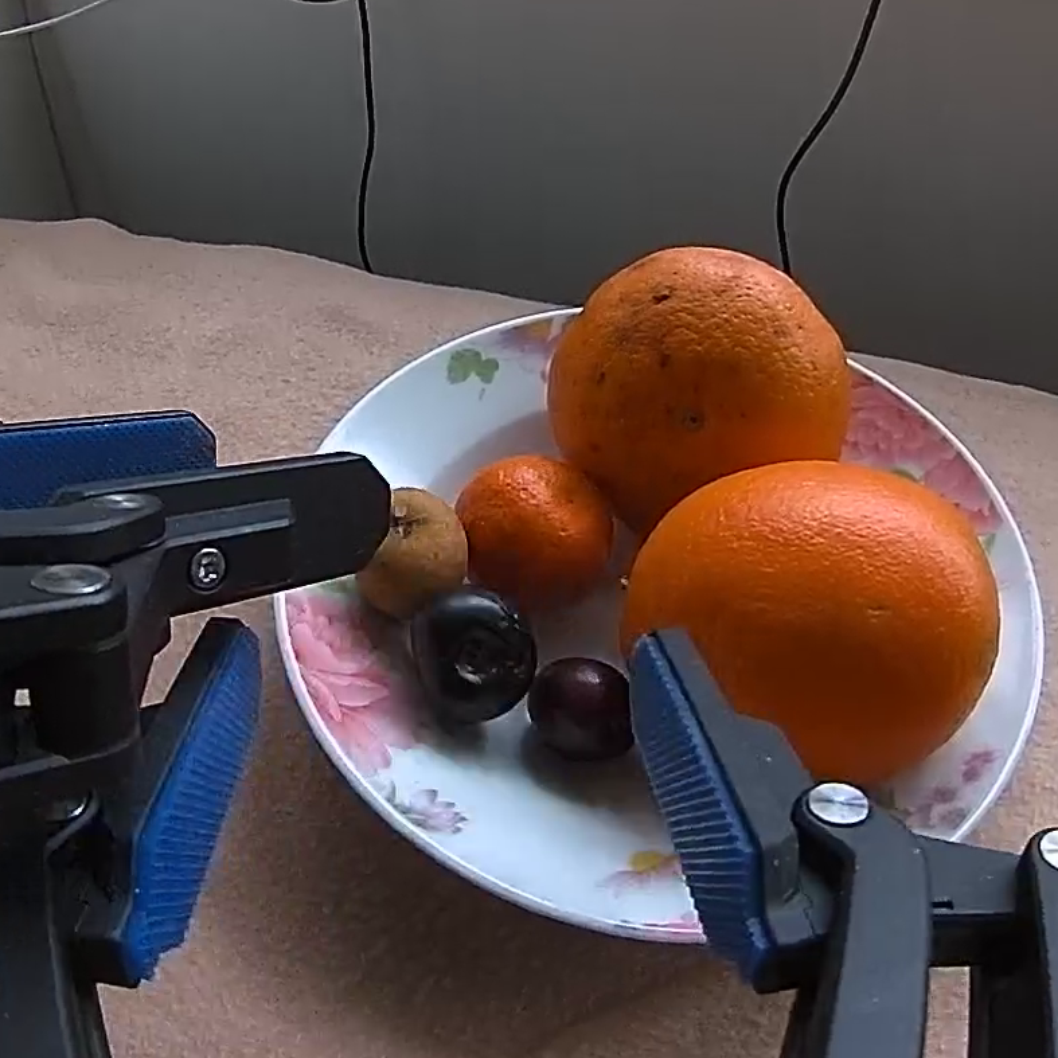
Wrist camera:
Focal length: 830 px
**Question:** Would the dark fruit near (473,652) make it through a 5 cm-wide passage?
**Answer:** Yes

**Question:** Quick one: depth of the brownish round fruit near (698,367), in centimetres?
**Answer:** 17.3

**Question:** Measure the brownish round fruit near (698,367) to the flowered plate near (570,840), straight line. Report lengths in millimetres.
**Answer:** 101

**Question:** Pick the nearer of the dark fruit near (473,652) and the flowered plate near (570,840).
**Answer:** flowered plate

